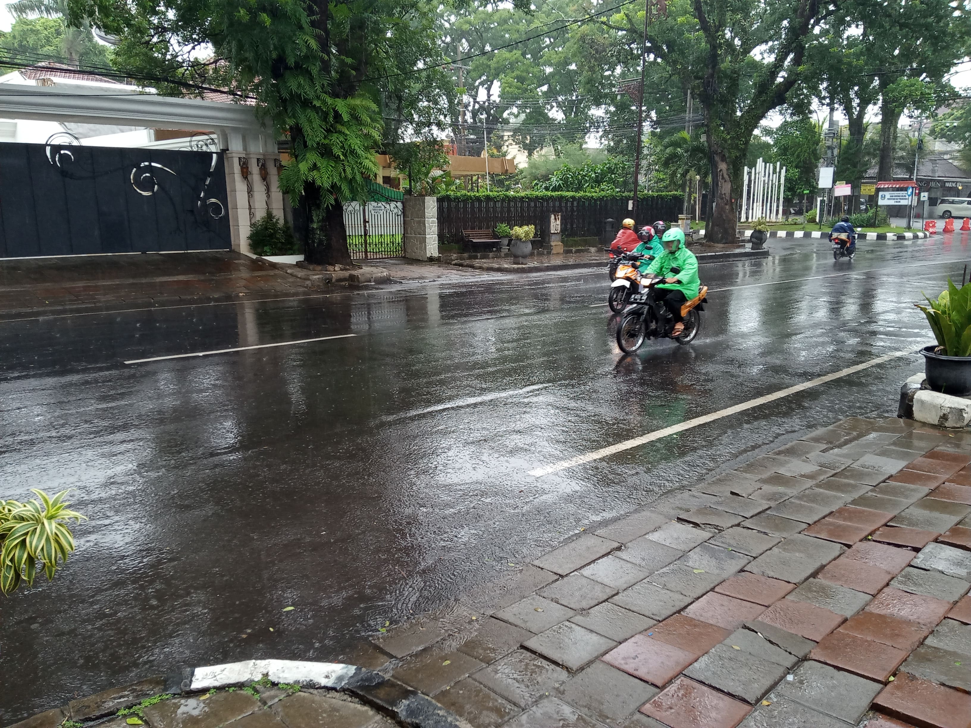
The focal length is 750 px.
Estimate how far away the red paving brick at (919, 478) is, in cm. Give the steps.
Opposite edges: (893, 474), (941, 483)
Actual size: about 32.9 cm
Size in the image = sqrt((941 - 893)^2 + (483 - 474)^2) = 49 px
Depth = focal length * actual size / size in the image = 750 * 32.9 / 49 = 503.6 cm
